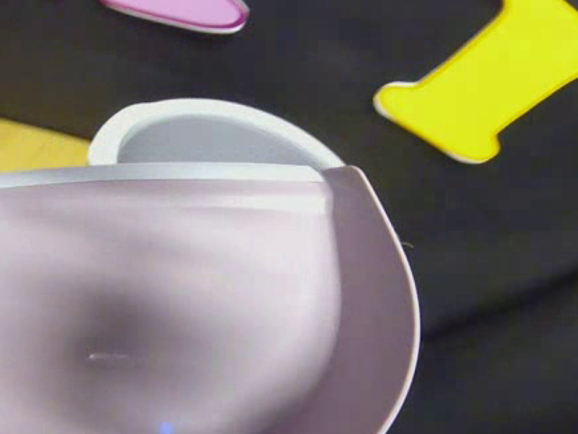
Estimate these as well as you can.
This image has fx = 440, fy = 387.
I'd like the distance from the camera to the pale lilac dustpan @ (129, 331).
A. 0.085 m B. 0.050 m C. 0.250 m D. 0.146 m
D

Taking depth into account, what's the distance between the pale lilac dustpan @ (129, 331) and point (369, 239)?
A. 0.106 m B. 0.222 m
A

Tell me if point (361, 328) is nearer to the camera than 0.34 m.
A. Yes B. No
A

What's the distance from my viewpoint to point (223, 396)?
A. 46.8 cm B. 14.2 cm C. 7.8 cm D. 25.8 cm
B

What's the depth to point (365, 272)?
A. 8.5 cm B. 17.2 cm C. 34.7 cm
B

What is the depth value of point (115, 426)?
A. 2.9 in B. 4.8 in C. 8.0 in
B

